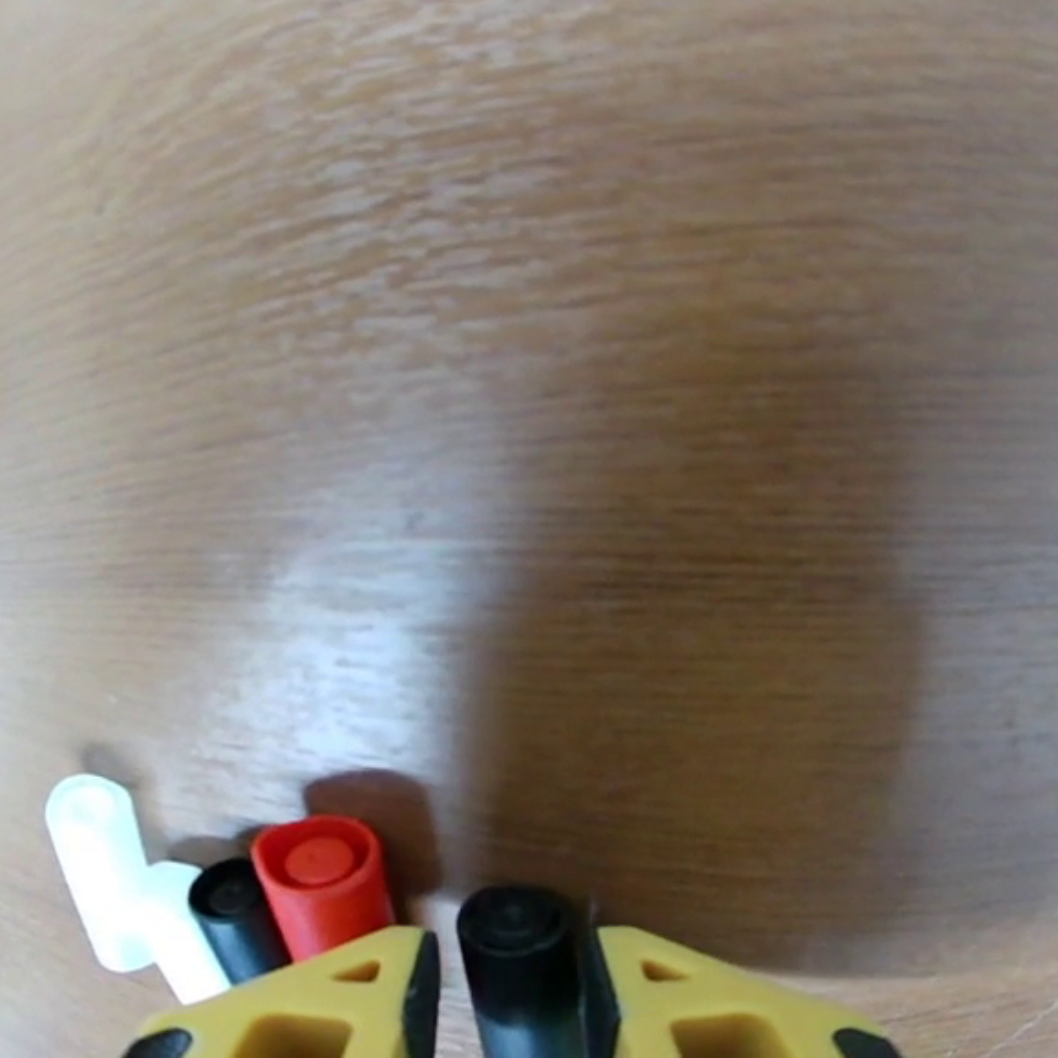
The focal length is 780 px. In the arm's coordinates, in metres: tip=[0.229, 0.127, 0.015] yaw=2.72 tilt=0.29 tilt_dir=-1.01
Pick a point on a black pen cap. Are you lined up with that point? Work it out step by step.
Black pen cap: at (512, 931)
Spot straight below the gripper: (547, 944)
Error right in the image ≈ -0.004 m
Error up in the image ≈ 0.005 m
Image right, in the arm's axes = (cos(yaw), sin(yaw)) = (cos(2.72), sin(2.72)) = (-0.912, 0.409)
Image up, in the arm's axes = (-sin(yaw), cos(yaw)) = (-0.409, -0.912)
Move = error right · image right + error up · image up = -0.004 · (-0.912, 0.409) + 0.005 · (-0.409, -0.912) = (0.002, -0.006) m
Target = tip + move = (0.229, 0.127) + (0.002, -0.006) = (0.231, 0.121) m
Distance to move = √(0.002² + (-0.006)²) = 0.006 m
Lined up (within 0.02 m)? 0.006 < 0.02, so yes
